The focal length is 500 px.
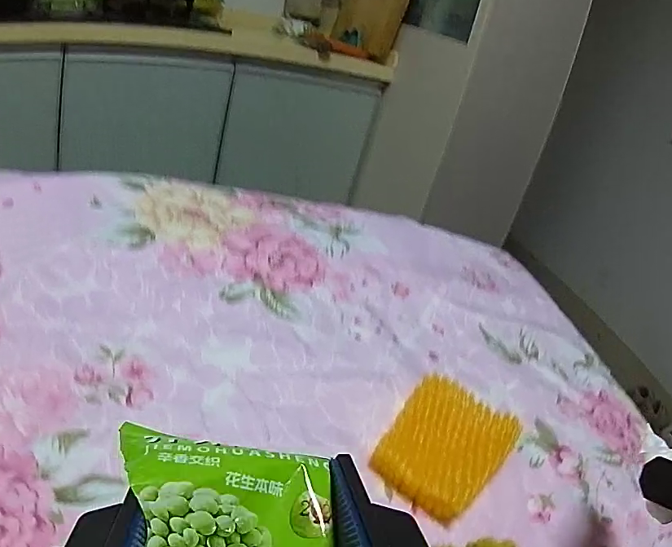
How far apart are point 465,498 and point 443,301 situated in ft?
0.656

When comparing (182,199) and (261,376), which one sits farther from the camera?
(182,199)

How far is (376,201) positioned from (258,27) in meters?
0.680

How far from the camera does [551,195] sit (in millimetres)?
2377

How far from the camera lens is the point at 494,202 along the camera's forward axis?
1.195 meters

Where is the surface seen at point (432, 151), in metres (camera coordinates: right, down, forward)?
(0.220, -0.272, 1.083)

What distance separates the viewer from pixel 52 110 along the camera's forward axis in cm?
88.1

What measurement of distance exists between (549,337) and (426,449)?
0.234 m

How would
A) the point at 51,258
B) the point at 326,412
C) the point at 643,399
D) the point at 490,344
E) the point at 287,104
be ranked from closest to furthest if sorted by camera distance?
the point at 326,412, the point at 51,258, the point at 490,344, the point at 287,104, the point at 643,399

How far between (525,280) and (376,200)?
77.2 centimetres

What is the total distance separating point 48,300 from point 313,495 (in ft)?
0.749

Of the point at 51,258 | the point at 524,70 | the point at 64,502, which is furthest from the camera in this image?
the point at 524,70

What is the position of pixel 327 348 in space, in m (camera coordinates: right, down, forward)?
(-0.005, 0.046, 0.309)

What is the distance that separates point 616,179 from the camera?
204.7 cm

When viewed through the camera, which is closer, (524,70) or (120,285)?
(120,285)

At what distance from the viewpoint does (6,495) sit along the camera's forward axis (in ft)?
0.514

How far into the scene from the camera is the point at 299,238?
16.09 inches

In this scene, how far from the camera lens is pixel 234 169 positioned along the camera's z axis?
115.9cm

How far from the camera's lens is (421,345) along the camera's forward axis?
1.138 feet

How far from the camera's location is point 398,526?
8.6 centimetres

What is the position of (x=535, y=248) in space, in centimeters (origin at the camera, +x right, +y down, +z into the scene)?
(104.9, -15.7, 249.2)

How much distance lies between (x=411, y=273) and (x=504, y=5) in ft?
2.614
